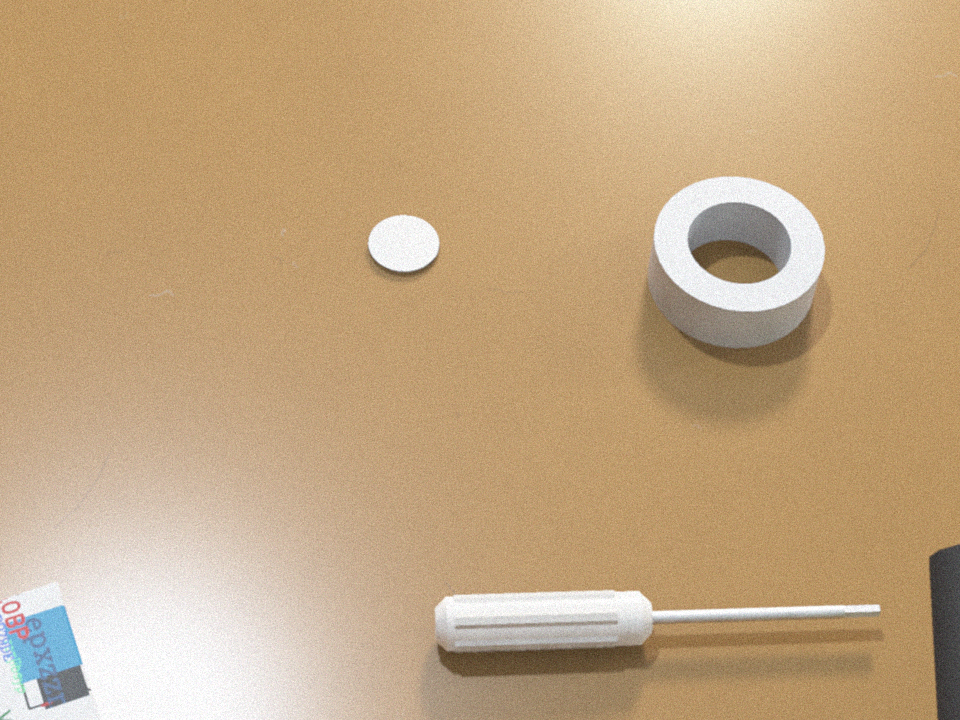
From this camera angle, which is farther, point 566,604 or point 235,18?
point 235,18

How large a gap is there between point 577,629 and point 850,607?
0.077 metres

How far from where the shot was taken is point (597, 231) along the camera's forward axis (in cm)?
64.0

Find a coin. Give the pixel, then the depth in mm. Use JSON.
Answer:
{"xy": [403, 245], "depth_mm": 631}

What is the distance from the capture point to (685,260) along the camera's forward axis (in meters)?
0.610

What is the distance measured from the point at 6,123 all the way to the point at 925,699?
341 millimetres

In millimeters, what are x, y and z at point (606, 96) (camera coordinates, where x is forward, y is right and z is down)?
(673, 42, -88)

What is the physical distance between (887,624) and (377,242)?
195 mm

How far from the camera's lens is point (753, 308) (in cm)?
60.1

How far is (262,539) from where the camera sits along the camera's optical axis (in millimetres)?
571

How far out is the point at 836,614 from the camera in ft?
1.818

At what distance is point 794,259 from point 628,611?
0.430 ft

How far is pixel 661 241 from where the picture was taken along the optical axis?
2.014 ft

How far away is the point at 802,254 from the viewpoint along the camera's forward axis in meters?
0.613

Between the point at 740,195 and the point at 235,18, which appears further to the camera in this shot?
the point at 235,18

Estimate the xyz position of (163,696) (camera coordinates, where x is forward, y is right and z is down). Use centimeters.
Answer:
(54.2, -8.5, 9.1)

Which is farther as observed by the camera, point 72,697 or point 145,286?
point 145,286

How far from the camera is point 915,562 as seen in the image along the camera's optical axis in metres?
0.575
